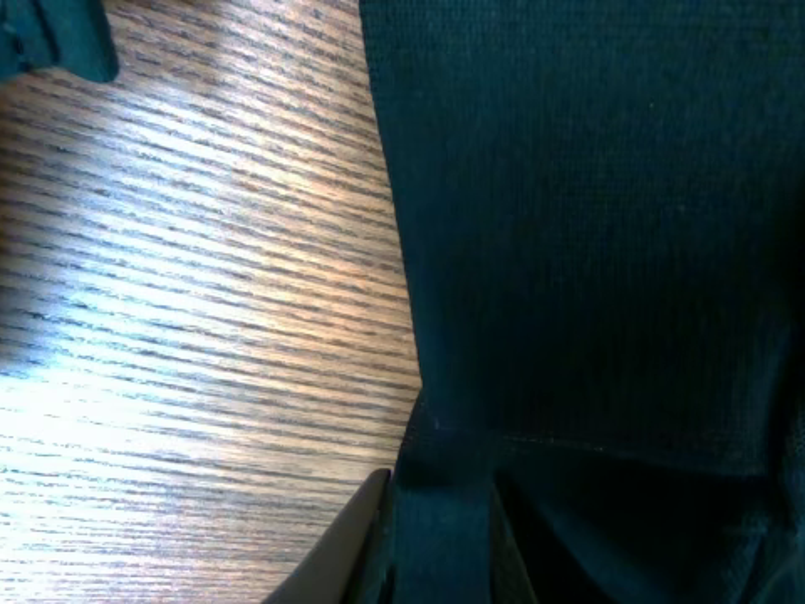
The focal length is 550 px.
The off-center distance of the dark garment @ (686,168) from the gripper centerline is 1.3 inches right.
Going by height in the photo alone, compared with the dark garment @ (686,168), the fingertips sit lower.
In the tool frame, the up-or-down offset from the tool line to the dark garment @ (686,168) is 2.2 inches up.
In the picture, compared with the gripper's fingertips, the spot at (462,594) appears lower.
